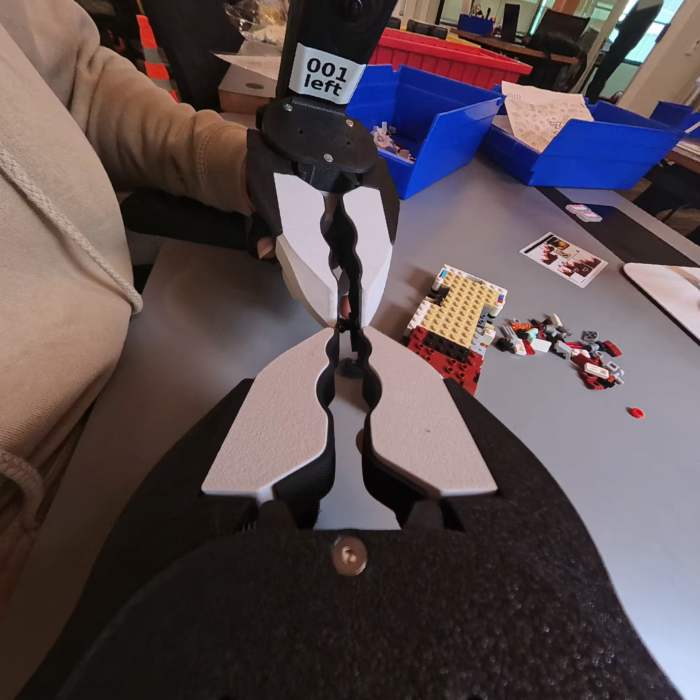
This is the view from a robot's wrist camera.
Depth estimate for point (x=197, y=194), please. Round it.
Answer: 0.28 metres.
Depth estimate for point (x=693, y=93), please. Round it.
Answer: 3.33 metres.
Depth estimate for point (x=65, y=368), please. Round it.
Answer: 0.15 metres.
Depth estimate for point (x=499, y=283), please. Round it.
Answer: 0.32 metres.
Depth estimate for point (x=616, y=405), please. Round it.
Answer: 0.23 metres.
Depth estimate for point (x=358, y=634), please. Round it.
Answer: 0.04 metres.
